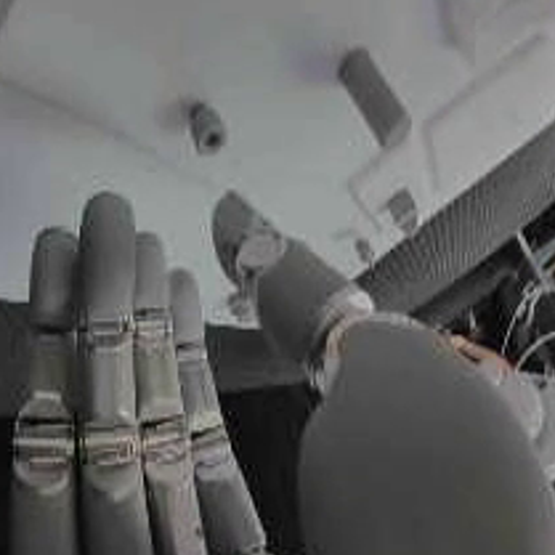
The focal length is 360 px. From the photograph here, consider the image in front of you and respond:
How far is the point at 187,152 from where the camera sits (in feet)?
0.522

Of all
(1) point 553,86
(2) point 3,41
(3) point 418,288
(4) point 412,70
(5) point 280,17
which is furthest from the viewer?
(3) point 418,288

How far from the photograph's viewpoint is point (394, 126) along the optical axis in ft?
0.456

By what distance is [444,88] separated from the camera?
0.213 metres

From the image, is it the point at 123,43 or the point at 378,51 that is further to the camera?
the point at 378,51

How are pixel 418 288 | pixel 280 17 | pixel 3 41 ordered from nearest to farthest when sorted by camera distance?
1. pixel 3 41
2. pixel 280 17
3. pixel 418 288

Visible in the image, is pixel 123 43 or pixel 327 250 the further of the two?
pixel 327 250

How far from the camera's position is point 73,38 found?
9.6cm

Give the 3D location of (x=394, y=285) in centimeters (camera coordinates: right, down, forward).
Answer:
(17.9, 0.7, 53.1)

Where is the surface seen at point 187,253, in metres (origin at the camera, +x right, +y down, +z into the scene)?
(-0.057, -0.013, 0.221)

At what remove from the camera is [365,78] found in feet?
0.483

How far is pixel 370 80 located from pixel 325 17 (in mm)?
29

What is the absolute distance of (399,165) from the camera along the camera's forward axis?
263 mm

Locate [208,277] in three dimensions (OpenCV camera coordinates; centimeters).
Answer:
(-5.0, -0.1, 25.5)

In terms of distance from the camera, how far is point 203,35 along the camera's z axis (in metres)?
0.120

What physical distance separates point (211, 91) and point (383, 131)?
0.071 m

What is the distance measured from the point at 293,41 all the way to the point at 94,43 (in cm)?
7.8

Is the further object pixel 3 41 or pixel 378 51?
pixel 378 51

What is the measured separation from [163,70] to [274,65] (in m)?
0.048

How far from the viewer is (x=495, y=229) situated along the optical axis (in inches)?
22.61

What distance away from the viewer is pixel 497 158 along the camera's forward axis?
0.336 meters

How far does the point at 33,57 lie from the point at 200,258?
5.94 inches
